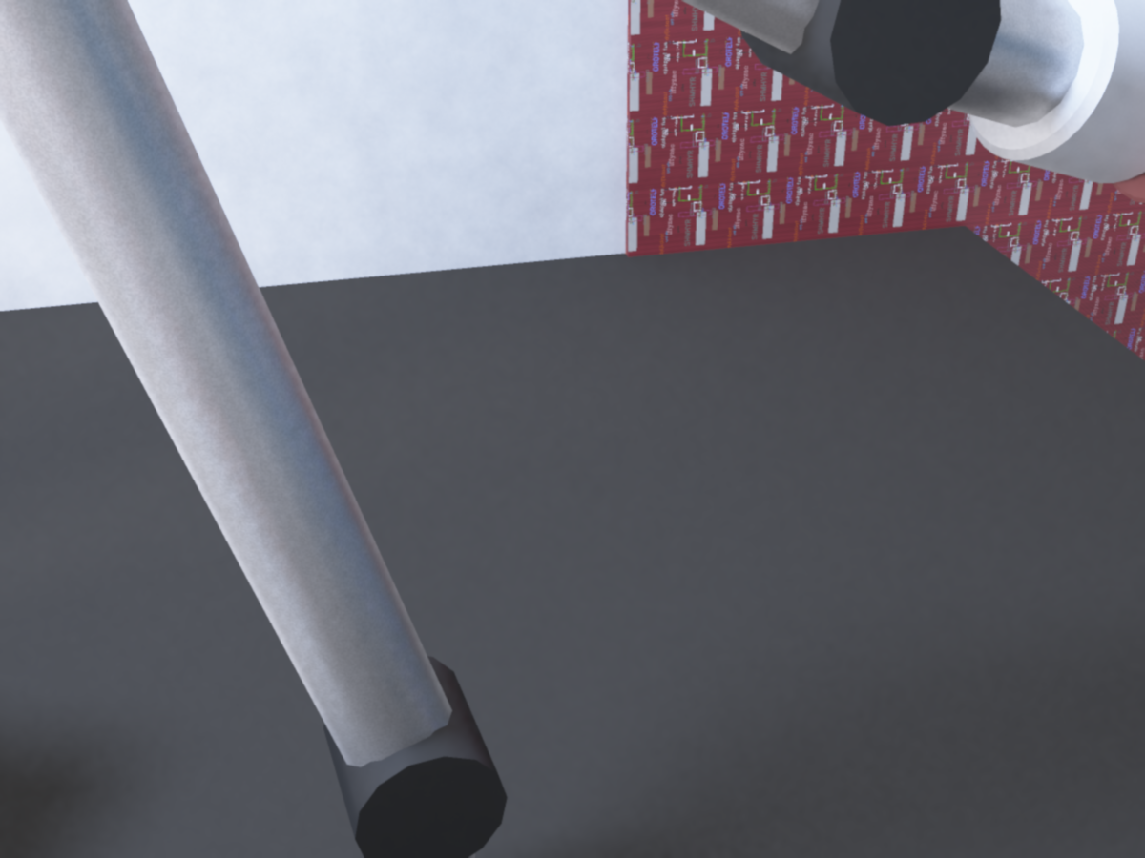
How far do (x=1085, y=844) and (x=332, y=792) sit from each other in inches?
13.66

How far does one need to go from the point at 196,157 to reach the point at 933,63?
0.206 m

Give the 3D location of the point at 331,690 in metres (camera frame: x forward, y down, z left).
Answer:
(0.440, 0.086, 0.080)

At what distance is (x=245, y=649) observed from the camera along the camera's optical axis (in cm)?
72.7

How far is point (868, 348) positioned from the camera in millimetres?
1043

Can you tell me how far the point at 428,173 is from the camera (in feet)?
3.756

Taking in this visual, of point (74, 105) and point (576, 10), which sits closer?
point (74, 105)

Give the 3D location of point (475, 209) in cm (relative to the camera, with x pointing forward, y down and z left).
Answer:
(117.0, -19.3, 8.5)

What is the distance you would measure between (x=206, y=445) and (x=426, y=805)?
15.7 cm

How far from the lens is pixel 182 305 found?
1.174ft

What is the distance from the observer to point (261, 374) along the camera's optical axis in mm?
379

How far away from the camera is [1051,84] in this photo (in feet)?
1.343

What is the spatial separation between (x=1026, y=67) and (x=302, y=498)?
25.3cm

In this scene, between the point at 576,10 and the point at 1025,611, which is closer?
the point at 1025,611

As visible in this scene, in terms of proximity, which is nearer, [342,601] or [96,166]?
[96,166]

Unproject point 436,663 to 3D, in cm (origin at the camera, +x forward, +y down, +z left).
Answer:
(50.4, 8.9, 5.1)

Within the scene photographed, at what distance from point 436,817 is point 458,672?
24.4 centimetres

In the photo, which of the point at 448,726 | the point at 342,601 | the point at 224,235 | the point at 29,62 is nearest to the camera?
the point at 29,62

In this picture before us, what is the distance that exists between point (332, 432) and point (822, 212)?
0.537 meters

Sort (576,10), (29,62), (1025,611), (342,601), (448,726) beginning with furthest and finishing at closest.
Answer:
(576,10) → (1025,611) → (448,726) → (342,601) → (29,62)

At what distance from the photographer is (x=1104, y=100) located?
406mm

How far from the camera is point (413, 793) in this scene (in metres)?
0.457

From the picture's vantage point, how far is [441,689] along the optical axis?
0.473m
